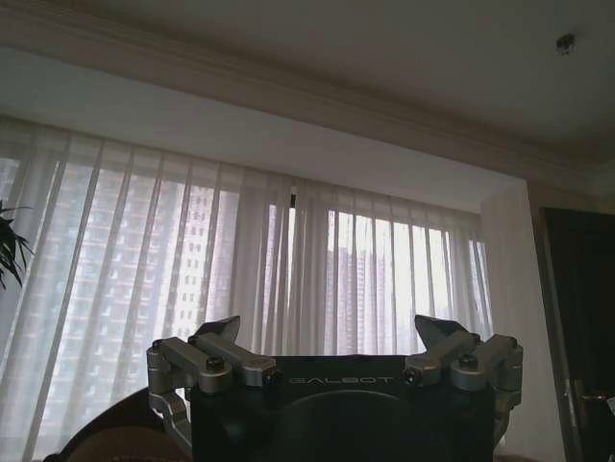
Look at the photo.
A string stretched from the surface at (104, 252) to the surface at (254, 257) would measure 91 cm.
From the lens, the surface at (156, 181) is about 246 cm away.
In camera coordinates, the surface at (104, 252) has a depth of 225 cm.
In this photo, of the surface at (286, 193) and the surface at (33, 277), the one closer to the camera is the surface at (33, 277).
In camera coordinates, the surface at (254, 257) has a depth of 258 cm.
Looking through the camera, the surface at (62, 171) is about 228 cm away.
